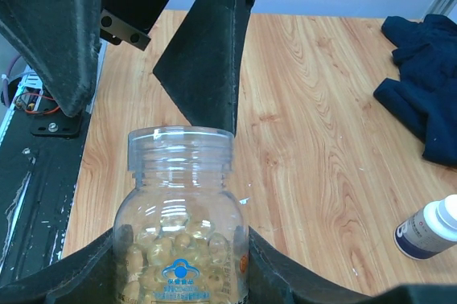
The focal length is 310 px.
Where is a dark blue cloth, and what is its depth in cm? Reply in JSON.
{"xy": [422, 100], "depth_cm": 49.7}
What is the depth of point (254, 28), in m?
0.649
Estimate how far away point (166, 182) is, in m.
0.102
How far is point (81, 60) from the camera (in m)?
0.091
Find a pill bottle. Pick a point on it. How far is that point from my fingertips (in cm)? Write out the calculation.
Where the fingertips would meet: pixel (183, 232), depth ≈ 14.9 cm
Pill bottle: pixel (180, 229), depth ≈ 9.7 cm
Ahead = object depth - fingertip depth = 9.7 - 14.9 = -5.2 cm
Right of the fingertips ≈ 0.1 cm
Down from the fingertips ≈ -0.8 cm
Total distance = sqrt(ahead^2 + right^2 + down^2) = sqrt((-5.2)^2 + 0.1^2 + (-0.8)^2) = 5.3 cm
